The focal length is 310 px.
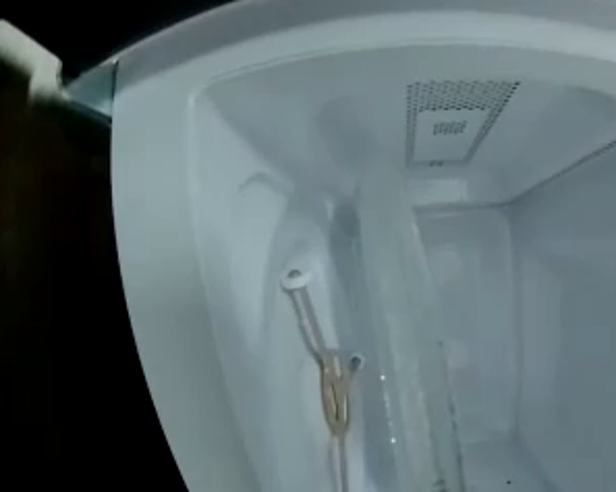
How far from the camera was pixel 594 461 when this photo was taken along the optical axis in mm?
134

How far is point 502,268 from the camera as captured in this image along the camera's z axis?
1.056 feet

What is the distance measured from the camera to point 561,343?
21.5cm

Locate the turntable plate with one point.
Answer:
(422, 432)

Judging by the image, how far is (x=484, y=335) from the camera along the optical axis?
1.039 ft

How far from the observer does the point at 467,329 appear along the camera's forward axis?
32.4 centimetres

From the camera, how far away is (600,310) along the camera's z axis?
16.4cm

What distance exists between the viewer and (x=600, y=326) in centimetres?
16.1
